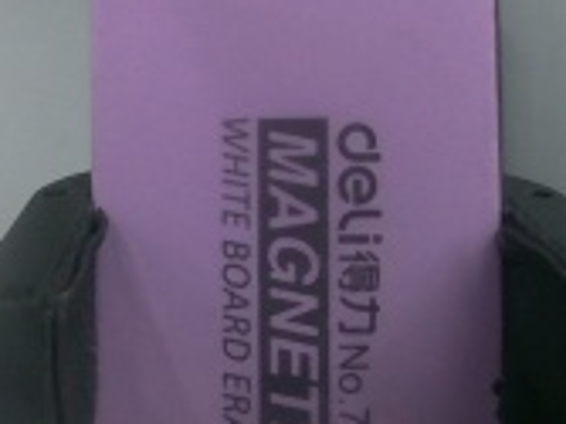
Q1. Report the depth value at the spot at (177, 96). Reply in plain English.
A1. The distance between the camera and the spot at (177, 96) comes out to 89 millimeters.

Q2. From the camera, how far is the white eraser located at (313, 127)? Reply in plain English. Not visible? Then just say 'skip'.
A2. skip

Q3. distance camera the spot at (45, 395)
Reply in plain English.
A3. In this image, the depth of the spot at (45, 395) is roughly 71 millimeters.

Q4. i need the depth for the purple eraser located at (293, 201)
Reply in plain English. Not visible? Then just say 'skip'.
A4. Along the camera's viewing axis, the purple eraser located at (293, 201) is 88 millimeters out.

